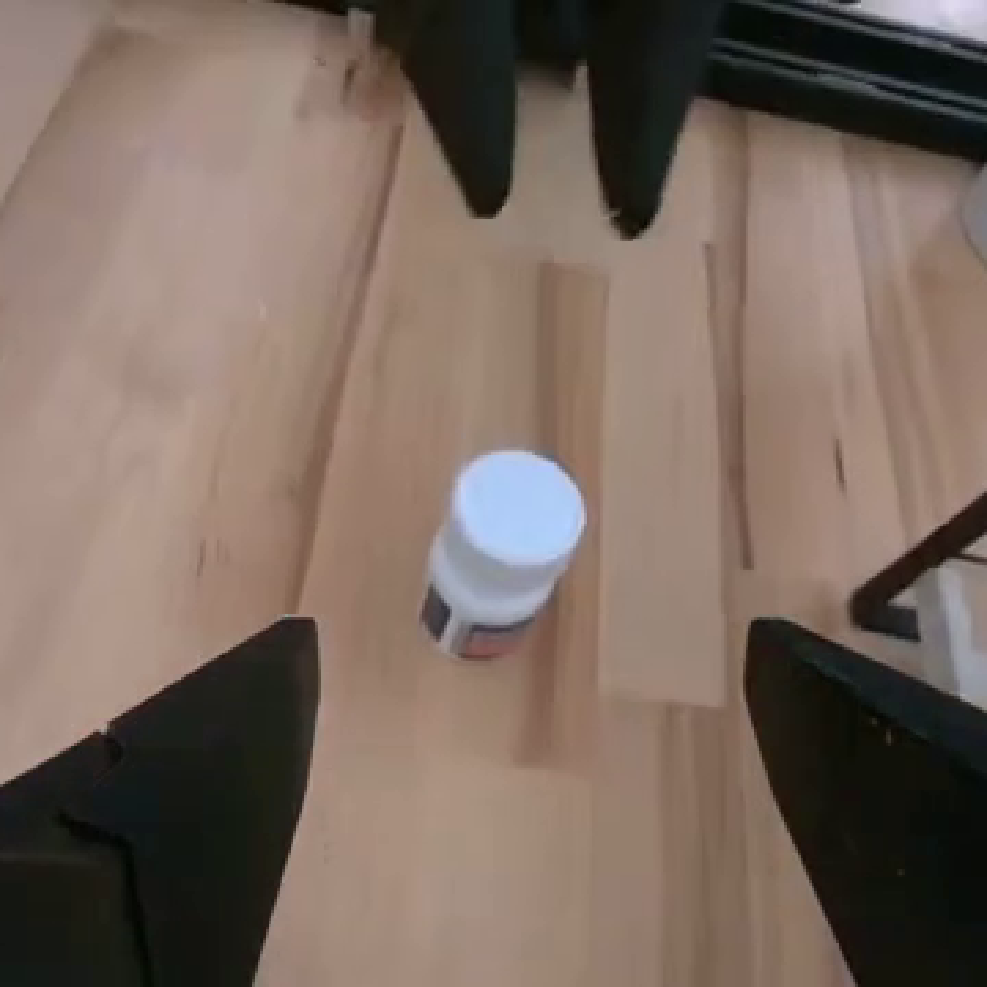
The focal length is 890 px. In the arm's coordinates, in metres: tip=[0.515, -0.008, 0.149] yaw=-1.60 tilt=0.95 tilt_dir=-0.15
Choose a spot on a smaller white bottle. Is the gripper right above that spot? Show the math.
Smaller white bottle: pixel (516, 516)
Going straight down, the gripper lands at: (409, 877)
Offset right in the picture ≈ 0.016 m
Offset up in the picture ≈ 0.069 m
Picture right, in the arm's axes = (cos(yaw), sin(yaw)) = (cos(-1.60), sin(-1.60)) = (-0.029, -1.000)
Picture up, in the arm's axes = (-sin(yaw), cos(yaw)) = (1.000, -0.029)
Move = offset right × picture right + offset up × picture up = 0.016 × (-0.029, -1.000) + 0.069 × (1.000, -0.029) = (0.069, -0.018) m
Target = tip + move = (0.515, -0.008) + (0.069, -0.018) = (0.584, -0.026) m
Length of the move = √(0.069² + (-0.018)²) = 0.071 m
Lined up (within 0.02 m)? 0.071 ≥ 0.02, so no
